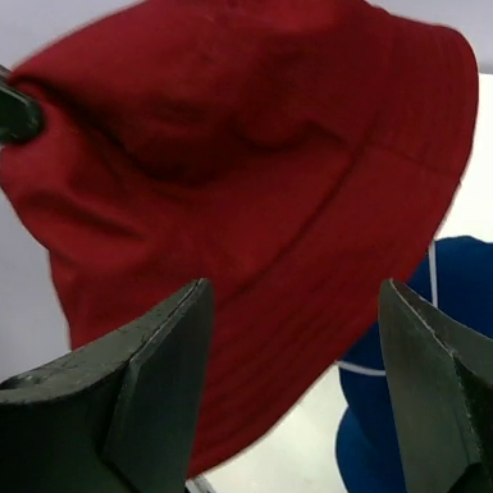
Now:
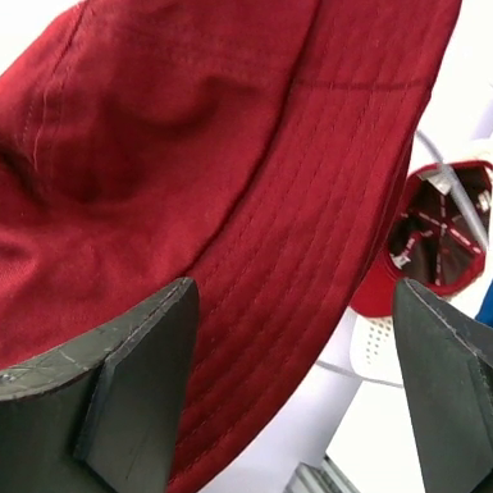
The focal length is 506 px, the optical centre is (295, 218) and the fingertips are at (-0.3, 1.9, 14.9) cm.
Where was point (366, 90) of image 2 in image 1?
[418, 165]
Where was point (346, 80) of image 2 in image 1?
[403, 151]
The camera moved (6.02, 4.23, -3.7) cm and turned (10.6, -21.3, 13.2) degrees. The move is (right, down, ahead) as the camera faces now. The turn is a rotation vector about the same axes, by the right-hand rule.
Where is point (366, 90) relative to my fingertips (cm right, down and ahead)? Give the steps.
Match in image 1: (418, 165)
Lens distortion: small
Without the rotation = (418, 165) rotated by (-10.6, 21.3, -13.2) degrees = (637, 202)
Disparity in x = 637 - 366 = 271 px
Pixels from centre = 637 - 295 = 342 px
Depth = (focal length * move right - pixels from centre * move ahead) / disparity = (506 * 6.02 - 342 * (-3.7)) / 271 = (3046.12 - (-1265.4)) / 271 = 4311.52 / 271 = 15.9 cm
Right of the camera = (x - centre x) * depth / focal length = (366 - 295) * 15.9 / 506 = 2.2 cm
Down from the camera = (y - centre y) * depth / focal length = (90 - 218) * 15.9 / 506 = -4.0 cm
From the fingertips = (right, down, depth) - fingertips = (2.2, -4.0, 15.9) - (-0.3, 1.9, 14.9) = (2.5, -5.9, 1.0) cm
Would closing now pinch that exact spot? no
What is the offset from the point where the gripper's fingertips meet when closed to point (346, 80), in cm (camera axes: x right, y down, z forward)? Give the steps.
Match in image 1: (403, 151)
Lens distortion: small
Without the rotation = (403, 151) rotated by (-10.6, 21.3, -13.2) degrees = (612, 192)
Disparity in x = 612 - 346 = 266 px
Pixels from centre = 612 - 295 = 317 px
Depth = (focal length * move right - pixels from centre * move ahead) / disparity = (506 * 6.02 - 317 * (-3.7)) / 266 = (3046.12 - (-1172.9)) / 266 = 4219.02 / 266 = 15.9 cm
Right of the camera = (x - centre x) * depth / focal length = (346 - 295) * 15.9 / 506 = 1.6 cm
Down from the camera = (y - centre y) * depth / focal length = (80 - 218) * 15.9 / 506 = -4.3 cm
From the fingertips = (right, down, depth) - fingertips = (1.6, -4.3, 15.9) - (-0.3, 1.9, 14.9) = (1.9, -6.2, 1.0) cm
Would closing now pinch that exact spot? no
